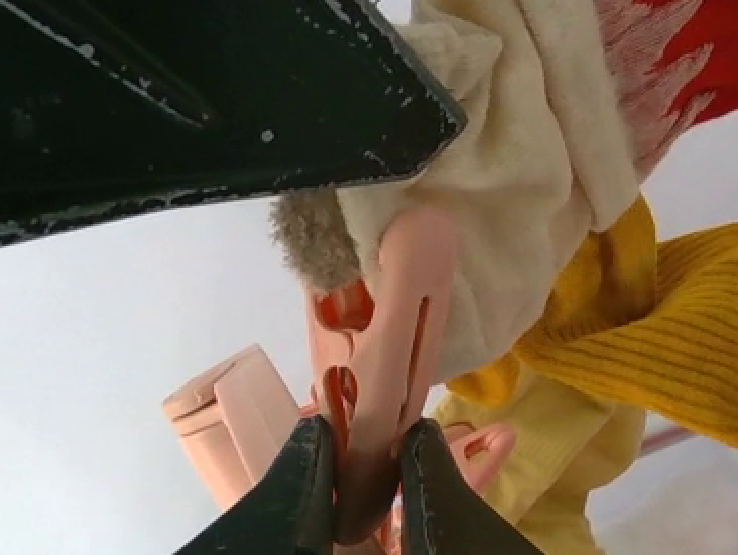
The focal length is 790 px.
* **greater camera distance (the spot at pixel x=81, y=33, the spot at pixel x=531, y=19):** The spot at pixel x=531, y=19
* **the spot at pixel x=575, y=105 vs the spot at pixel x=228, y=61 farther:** The spot at pixel x=575, y=105
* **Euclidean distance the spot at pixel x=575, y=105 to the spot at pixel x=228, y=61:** 2.8 in
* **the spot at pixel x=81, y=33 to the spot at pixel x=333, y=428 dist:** 3.0 in
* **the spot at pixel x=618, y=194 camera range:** 6.0 in
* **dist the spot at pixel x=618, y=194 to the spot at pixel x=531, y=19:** 1.6 in
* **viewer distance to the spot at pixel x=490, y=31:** 5.1 in
